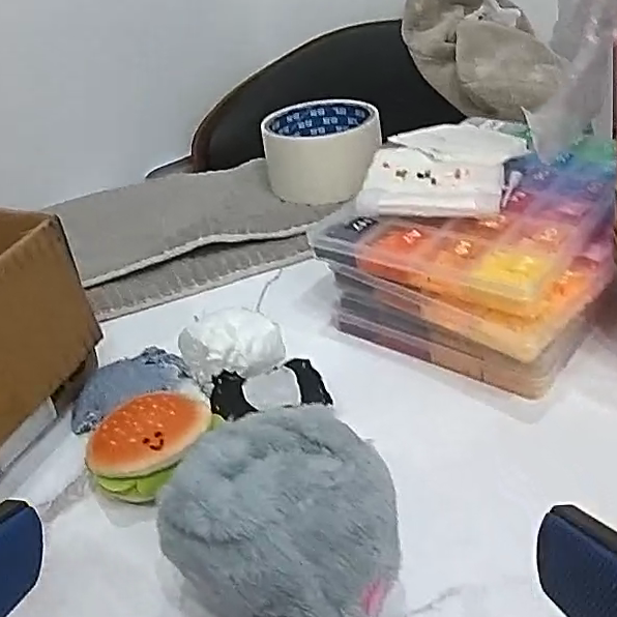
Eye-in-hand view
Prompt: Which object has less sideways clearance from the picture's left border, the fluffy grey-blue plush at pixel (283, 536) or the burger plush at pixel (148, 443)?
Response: the burger plush

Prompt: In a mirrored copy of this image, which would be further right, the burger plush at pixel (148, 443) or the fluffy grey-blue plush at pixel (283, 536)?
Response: the burger plush

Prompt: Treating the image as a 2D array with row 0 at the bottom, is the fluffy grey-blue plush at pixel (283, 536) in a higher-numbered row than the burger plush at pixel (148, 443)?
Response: no

